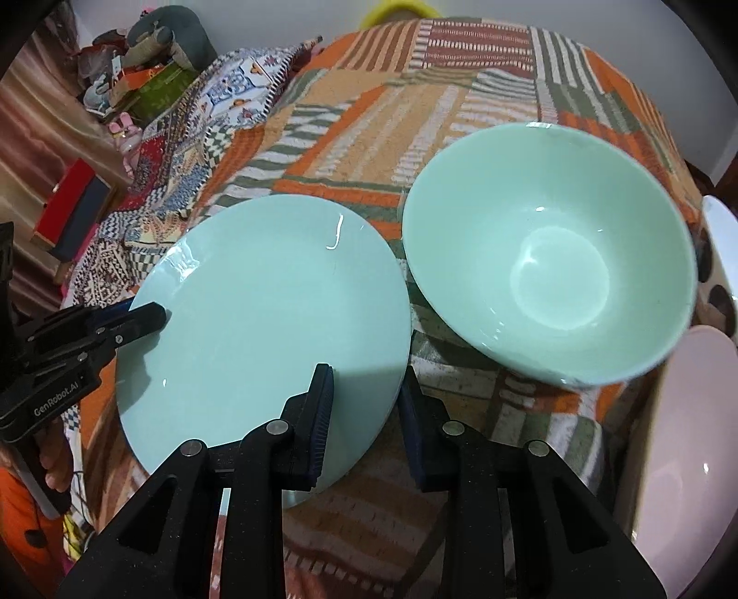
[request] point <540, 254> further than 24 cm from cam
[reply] no
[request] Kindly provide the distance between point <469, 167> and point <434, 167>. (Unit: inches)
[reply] approx. 0.8 in
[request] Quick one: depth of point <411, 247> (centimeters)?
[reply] approx. 11.4 cm
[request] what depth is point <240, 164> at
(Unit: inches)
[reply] approx. 12.7 in
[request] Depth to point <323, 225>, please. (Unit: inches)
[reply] approx. 6.0 in
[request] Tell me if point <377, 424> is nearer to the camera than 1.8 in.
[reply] no
